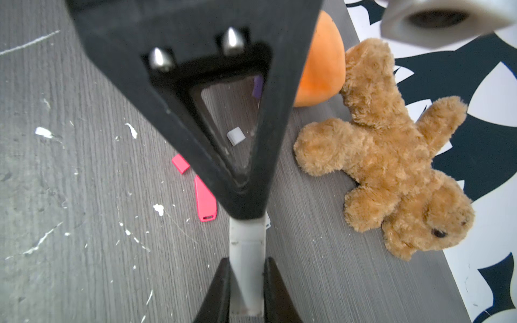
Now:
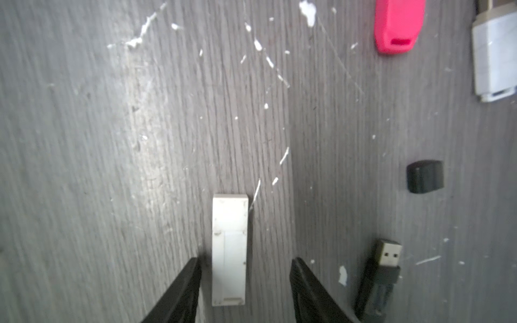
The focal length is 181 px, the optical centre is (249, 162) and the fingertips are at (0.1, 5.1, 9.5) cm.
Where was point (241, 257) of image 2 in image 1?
out of view
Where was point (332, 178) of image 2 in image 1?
[186, 301]
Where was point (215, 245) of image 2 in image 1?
out of view
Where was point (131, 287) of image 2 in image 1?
out of view
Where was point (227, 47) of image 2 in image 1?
[106, 238]
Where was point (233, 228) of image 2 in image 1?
out of view
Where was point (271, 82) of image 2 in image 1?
[137, 251]
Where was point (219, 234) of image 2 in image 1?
out of view
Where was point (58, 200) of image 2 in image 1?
out of view
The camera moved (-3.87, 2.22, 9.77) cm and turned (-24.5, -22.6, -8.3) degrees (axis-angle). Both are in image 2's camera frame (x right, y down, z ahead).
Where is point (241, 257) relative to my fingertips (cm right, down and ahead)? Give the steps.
In image 1: out of view, so can't triangulate
Depth by eye ≈ 9.2 cm
Right of the camera ≈ -0.4 cm
Down from the camera ≈ 4.5 cm
From the fingertips = (right, down, depth) − fingertips = (-0.4, 4.5, 9.2) − (0.1, 5.1, 9.5) = (-0.5, -0.6, -0.3) cm
Between the fingers? yes
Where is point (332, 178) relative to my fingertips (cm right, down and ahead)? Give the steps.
In image 1: (186, 301)
Lens distortion: small
With the camera's turn undone = (186, 301) rotated by (24.5, 22.6, 8.3) degrees = (255, 196)
Parallax in x = 255 − 332 = -77 px
Pixels from centre = 255 − 249 = 6 px
Depth = (focal length × move right − pixels from centre × move ahead) ÷ parallax = (181 × (-3.87) − 6 × 9.77) ÷ (-77) = (-700.47 − 58.62) ÷ (-77) = -759.09 ÷ (-77) = 9.9 cm
Right of the camera = (x − centre x) × depth ÷ focal length = (332 − 249) × 9.9 ÷ 181 = 4.5 cm
Down from the camera = (y − centre y) × depth ÷ focal length = (178 − 162) × 9.9 ÷ 181 = 0.9 cm
From the fingertips = (right, down, depth) − fingertips = (4.5, 0.9, 9.9) − (0.1, 5.1, 9.5) = (4.4, -4.2, 0.4) cm
Between the fingers? no
